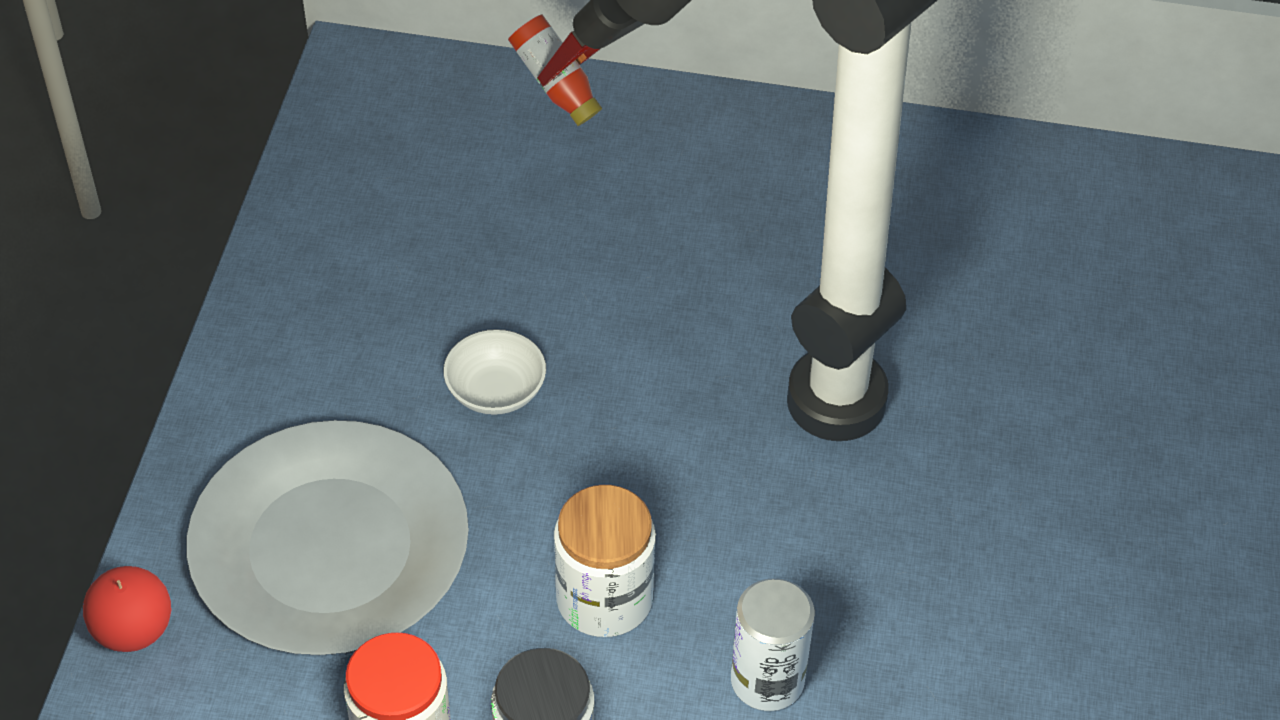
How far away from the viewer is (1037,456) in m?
2.129

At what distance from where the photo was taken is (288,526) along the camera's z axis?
2061 mm

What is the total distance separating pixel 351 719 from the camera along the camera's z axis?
6.173 ft

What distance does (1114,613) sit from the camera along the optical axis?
2.021 m

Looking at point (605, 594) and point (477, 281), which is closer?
point (605, 594)

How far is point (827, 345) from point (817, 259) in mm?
260

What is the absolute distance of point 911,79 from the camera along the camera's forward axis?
239.7 centimetres

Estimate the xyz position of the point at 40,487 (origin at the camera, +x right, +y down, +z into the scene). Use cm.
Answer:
(-77.6, 16.5, 285.1)

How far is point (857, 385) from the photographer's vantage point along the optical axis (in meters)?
2.102

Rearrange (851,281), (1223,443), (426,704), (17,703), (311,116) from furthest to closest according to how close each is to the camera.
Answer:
(17,703) > (311,116) > (1223,443) > (851,281) > (426,704)

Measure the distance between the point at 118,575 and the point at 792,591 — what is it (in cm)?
59.5

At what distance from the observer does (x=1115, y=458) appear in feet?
6.986

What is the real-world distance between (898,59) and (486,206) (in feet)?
2.165

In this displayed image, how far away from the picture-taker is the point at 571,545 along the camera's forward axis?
6.261 feet

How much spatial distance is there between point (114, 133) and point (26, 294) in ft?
1.047

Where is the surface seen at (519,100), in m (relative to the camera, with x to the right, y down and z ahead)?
(-0.132, -0.285, 2.417)

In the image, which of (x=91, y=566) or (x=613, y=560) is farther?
(x=91, y=566)
